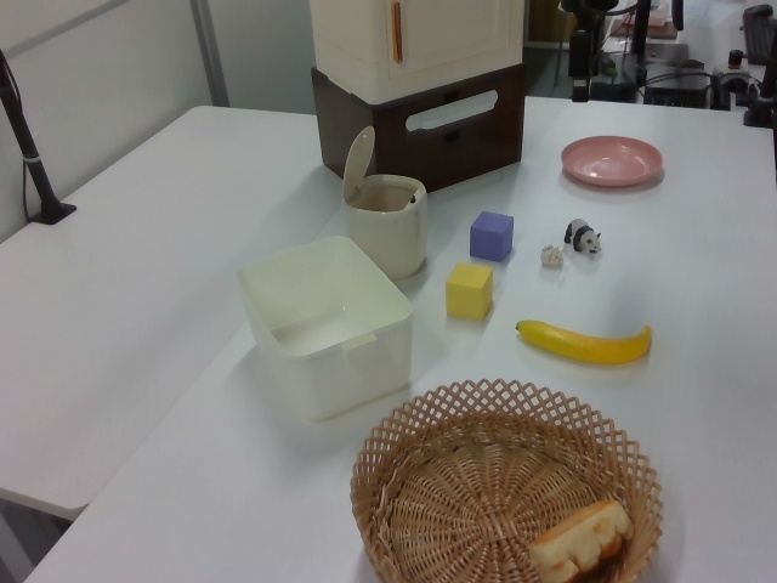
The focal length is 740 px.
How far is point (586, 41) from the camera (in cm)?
94.5
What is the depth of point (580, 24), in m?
0.966
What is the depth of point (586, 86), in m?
1.001
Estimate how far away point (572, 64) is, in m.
0.966
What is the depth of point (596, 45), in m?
0.979
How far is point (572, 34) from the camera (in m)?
0.948
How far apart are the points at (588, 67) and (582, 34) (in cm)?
4.2
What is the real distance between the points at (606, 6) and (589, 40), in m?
0.052
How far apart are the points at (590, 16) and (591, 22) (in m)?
0.008
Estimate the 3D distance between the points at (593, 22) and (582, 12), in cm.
2.0
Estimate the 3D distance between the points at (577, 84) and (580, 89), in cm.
0.8
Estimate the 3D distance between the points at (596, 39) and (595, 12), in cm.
3.8
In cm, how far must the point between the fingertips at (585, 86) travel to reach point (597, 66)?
4.6
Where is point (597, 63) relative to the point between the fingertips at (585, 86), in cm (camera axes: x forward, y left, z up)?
1.7, -2.2, 3.8
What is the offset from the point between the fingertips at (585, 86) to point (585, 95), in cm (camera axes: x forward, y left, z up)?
-4.4, 1.2, -2.4
